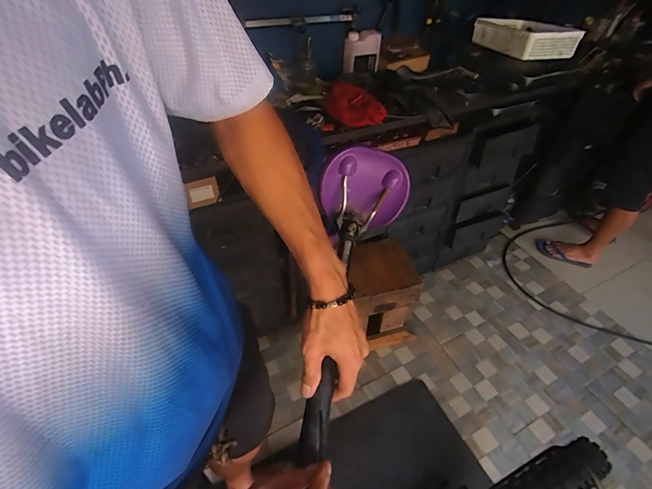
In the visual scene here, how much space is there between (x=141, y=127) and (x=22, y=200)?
0.099 metres

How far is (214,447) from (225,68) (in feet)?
1.440

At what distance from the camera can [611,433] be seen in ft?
4.074

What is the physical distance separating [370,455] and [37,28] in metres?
1.454

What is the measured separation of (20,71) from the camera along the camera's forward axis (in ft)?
0.510

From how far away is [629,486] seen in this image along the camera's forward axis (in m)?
1.121

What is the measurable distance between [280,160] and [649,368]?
184.0cm

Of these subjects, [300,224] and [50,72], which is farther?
[300,224]

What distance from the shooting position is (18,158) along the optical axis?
6.19 inches

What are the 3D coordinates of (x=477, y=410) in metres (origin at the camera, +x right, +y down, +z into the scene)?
(0.584, 0.640, 1.321)

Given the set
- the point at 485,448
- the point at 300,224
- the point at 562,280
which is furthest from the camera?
the point at 562,280

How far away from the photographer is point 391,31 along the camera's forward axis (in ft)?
4.267

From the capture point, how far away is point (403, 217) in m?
1.432

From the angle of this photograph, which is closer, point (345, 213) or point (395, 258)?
point (345, 213)

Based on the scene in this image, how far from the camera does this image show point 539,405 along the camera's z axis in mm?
1318

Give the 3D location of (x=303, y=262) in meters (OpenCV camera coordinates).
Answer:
(-0.026, 0.021, 0.403)

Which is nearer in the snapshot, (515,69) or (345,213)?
(345,213)

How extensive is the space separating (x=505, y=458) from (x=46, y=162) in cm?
149.5

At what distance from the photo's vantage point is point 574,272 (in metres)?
1.874

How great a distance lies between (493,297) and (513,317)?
0.133 metres

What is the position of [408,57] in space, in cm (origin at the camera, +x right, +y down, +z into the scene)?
(32.6, -73.2, 133.6)

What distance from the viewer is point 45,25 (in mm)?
163

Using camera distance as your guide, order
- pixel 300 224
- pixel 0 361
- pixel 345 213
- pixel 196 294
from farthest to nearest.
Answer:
pixel 345 213 → pixel 300 224 → pixel 196 294 → pixel 0 361
